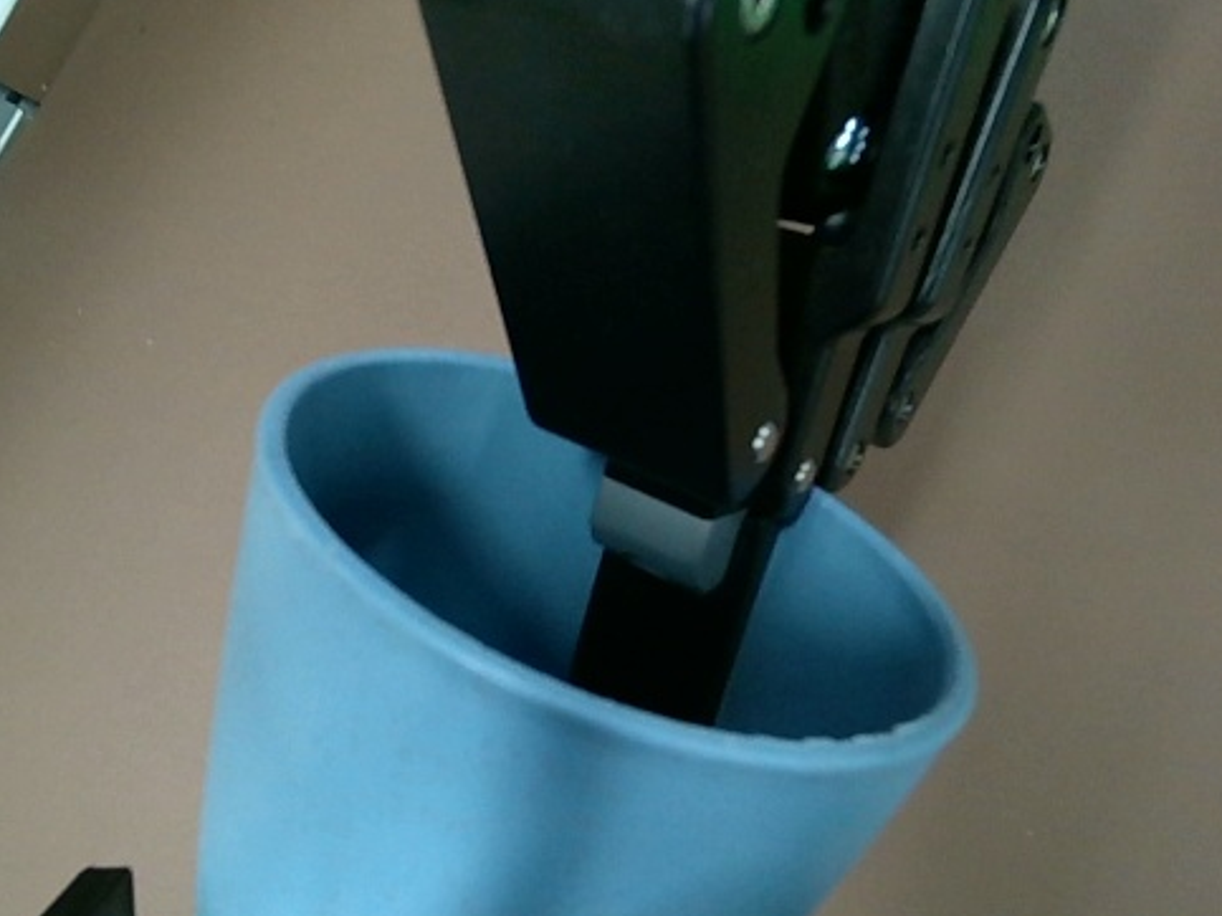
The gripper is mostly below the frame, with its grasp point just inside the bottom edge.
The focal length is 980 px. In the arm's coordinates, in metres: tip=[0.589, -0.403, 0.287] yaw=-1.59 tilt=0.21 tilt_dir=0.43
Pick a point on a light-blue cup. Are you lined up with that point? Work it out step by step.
Light-blue cup: at (494, 886)
Spot straight below the gripper: (427, 890)
Gap right in the image ≈ 0.016 m
Gap up in the image ≈ 0.014 m
Image right, in the arm's axes = (cos(yaw), sin(yaw)) = (cos(-1.59), sin(-1.59)) = (-0.019, -1.000)
Image up, in the arm's axes = (-sin(yaw), cos(yaw)) = (1.000, -0.019)
Move = gap right × image right + gap up × image up = 0.016 × (-0.019, -1.000) + 0.014 × (1.000, -0.019) = (0.014, -0.016) m
Goal = tip + move = (0.589, -0.403) + (0.014, -0.016) = (0.603, -0.419) m
Distance to move = √(0.014² + (-0.016)²) = 0.021 m
Lined up (within 0.02 m)? 0.021 ≥ 0.02, so no
